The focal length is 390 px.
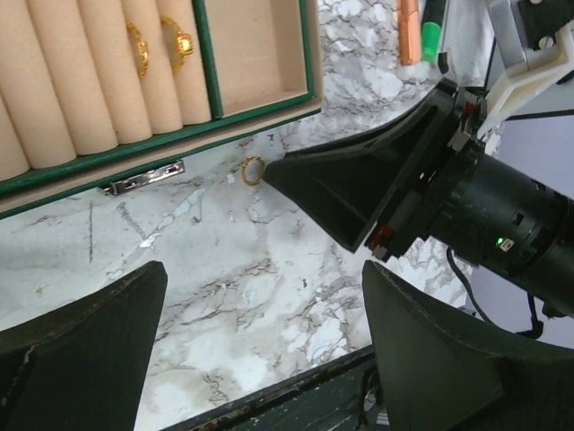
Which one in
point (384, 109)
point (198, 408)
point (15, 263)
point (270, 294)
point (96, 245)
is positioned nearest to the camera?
point (15, 263)

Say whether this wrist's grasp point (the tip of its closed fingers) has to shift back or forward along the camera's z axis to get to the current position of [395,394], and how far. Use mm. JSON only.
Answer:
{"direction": "back", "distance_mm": 42}

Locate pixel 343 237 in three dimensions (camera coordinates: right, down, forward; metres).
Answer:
(0.035, 0.014, 0.243)

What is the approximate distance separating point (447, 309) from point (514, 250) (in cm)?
13.5

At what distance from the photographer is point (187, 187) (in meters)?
0.240

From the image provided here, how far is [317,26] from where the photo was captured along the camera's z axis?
0.685 ft

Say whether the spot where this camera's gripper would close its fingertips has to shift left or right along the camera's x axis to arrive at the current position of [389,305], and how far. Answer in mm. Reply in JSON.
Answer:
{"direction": "right", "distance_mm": 39}

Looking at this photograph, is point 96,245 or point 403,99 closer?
point 96,245

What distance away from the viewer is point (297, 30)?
0.207 meters

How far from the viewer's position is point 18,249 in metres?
0.178

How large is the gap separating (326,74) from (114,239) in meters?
0.208

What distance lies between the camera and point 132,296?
112 millimetres

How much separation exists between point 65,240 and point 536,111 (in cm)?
49.3

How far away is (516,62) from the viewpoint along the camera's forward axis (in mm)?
178

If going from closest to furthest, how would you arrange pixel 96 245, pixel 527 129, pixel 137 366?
pixel 137 366
pixel 96 245
pixel 527 129

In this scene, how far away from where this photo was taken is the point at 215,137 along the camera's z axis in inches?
6.80

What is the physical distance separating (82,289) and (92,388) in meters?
0.131

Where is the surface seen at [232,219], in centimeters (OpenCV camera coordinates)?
(-3.8, 0.3, 27.3)

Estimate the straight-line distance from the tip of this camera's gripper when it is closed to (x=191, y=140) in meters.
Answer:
0.065

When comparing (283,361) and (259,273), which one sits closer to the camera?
(259,273)

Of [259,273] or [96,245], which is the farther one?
[259,273]

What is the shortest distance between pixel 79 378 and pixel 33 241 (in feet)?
0.417

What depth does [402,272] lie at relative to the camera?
0.503 metres

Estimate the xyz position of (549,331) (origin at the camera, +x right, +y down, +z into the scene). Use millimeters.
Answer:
(470, 208, 694)

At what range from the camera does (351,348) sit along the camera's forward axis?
0.439 m

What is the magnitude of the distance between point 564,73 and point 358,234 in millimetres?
128

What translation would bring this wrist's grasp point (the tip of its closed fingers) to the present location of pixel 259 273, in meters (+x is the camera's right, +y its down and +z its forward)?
(-0.012, 0.025, 0.155)
